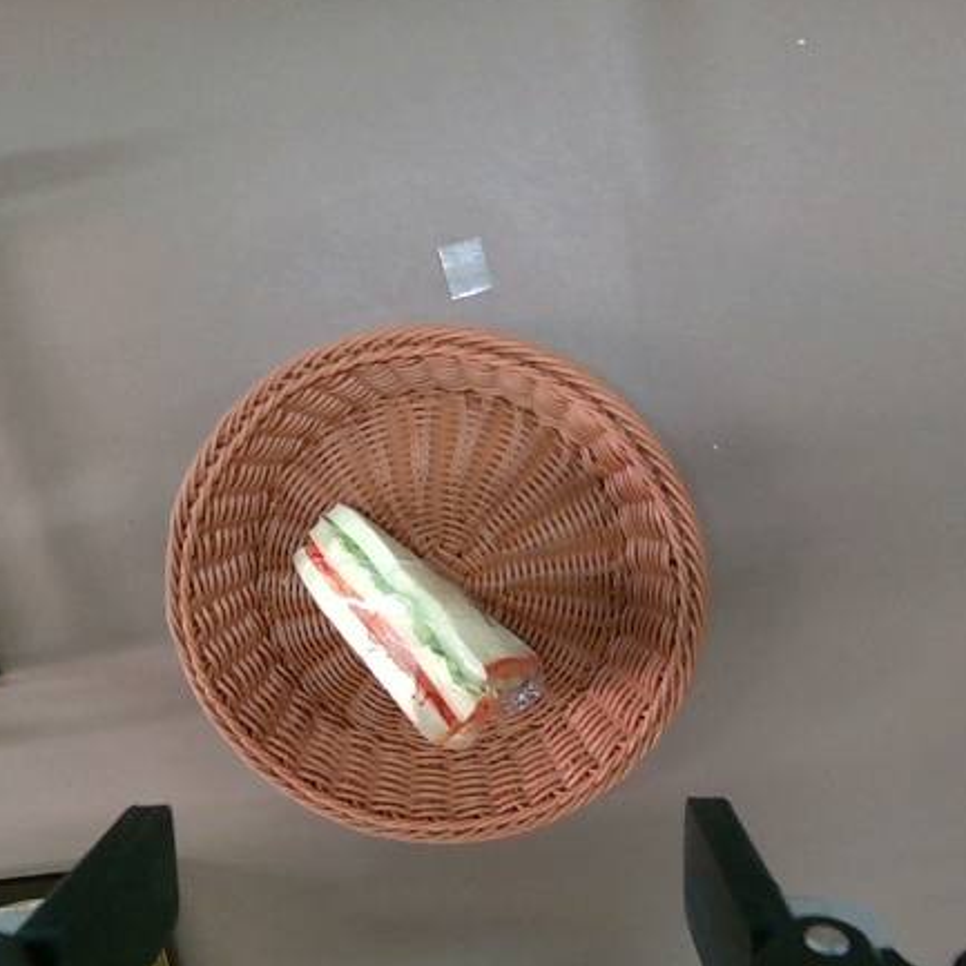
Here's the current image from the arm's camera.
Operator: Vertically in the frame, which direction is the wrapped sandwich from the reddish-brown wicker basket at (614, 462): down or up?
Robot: down
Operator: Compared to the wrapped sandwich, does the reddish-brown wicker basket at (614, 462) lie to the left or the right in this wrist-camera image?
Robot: right
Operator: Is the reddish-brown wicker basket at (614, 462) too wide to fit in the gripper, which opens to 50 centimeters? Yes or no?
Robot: no
